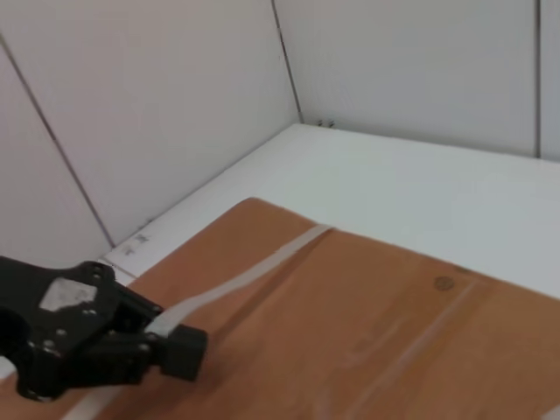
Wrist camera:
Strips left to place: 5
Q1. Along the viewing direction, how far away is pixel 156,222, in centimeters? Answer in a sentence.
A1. Judging by eye, pixel 156,222 is 82 cm from the camera.

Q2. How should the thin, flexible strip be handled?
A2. Gently, without yanking or twisting it

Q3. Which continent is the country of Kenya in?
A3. Kenya is in Africa.

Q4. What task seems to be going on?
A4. The robot seems to be moving or laying out a pale strip over a brown surface.

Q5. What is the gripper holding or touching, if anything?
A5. A pale, translucent strip

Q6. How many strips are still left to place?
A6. 5 strips

